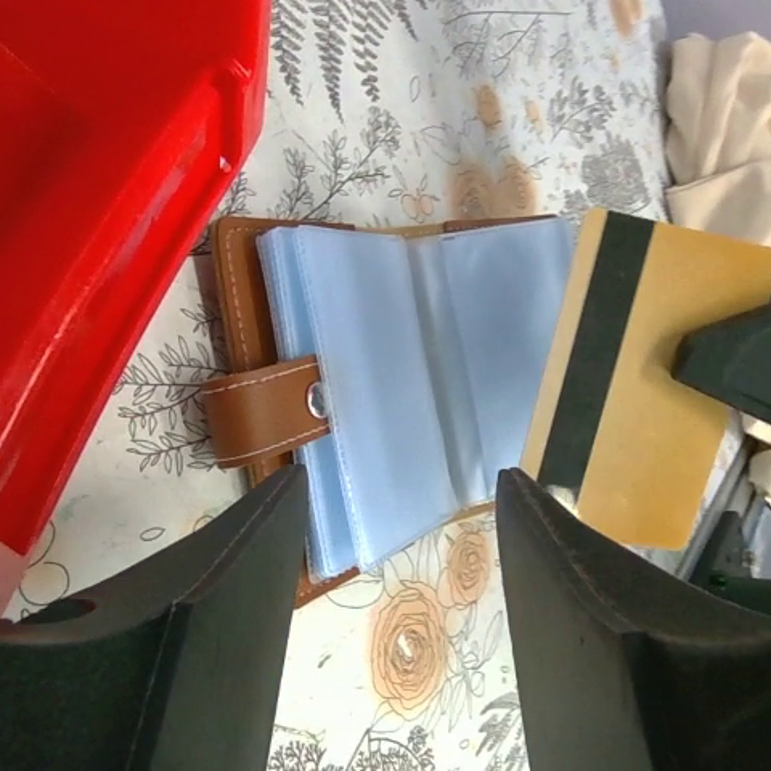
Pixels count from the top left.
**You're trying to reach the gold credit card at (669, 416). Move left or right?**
right

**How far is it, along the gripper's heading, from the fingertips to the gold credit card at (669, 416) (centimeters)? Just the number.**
2.8

